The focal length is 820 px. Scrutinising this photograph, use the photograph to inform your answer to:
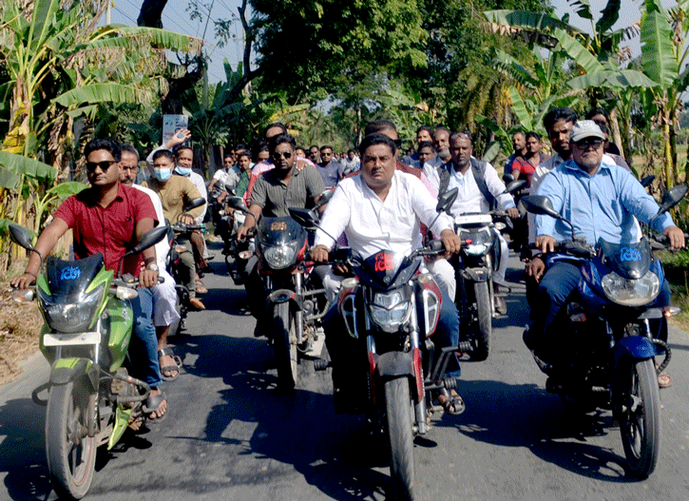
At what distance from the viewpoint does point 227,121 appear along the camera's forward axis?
2888 centimetres

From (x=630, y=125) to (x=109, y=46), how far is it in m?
8.87

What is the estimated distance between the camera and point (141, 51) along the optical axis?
13.1 metres

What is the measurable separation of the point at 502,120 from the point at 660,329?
25543mm

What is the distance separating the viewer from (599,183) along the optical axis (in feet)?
17.2

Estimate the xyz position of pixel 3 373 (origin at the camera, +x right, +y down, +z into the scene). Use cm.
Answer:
(-292, 105, 704)

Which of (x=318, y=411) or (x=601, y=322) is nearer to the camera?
(x=601, y=322)

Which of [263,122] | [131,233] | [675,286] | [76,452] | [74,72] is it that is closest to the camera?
[76,452]

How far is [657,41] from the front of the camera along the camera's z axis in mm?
11203

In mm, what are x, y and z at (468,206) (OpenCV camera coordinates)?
(1189, -421, 7918)

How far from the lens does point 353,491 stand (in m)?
4.23

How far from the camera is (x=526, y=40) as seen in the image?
16438 millimetres

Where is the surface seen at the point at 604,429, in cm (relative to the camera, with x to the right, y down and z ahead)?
(160, 110, 505)

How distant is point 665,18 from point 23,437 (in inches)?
391

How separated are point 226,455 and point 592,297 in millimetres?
2302

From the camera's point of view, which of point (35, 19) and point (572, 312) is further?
point (35, 19)

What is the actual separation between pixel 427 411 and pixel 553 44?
508 inches

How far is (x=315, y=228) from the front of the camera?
16.1 feet

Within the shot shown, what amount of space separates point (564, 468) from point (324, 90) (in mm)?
28086

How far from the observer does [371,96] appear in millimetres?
33000

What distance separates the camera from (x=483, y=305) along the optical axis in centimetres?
664

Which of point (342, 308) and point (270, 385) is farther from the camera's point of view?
point (270, 385)

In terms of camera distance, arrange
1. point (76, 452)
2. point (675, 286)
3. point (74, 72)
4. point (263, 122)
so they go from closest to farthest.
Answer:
point (76, 452)
point (675, 286)
point (74, 72)
point (263, 122)
